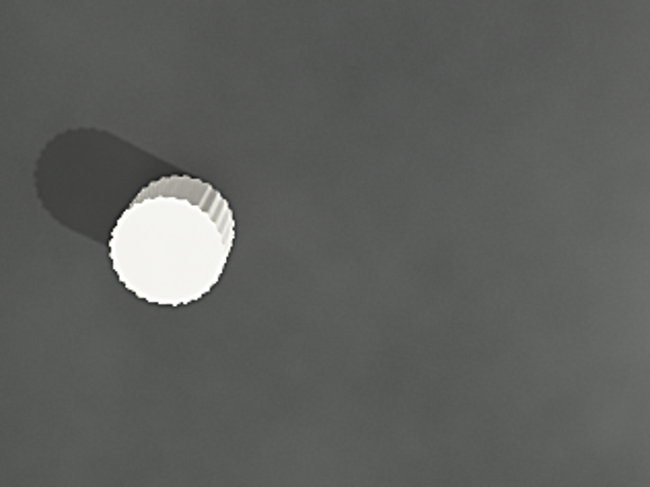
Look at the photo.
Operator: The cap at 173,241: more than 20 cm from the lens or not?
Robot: yes
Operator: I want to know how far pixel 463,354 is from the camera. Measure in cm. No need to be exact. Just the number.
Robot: 35
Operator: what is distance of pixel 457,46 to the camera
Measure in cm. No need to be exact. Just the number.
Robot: 32
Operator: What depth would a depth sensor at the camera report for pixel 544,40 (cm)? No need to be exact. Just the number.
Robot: 32
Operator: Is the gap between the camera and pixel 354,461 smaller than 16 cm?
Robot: no
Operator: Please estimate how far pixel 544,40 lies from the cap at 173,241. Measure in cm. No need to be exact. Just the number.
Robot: 12
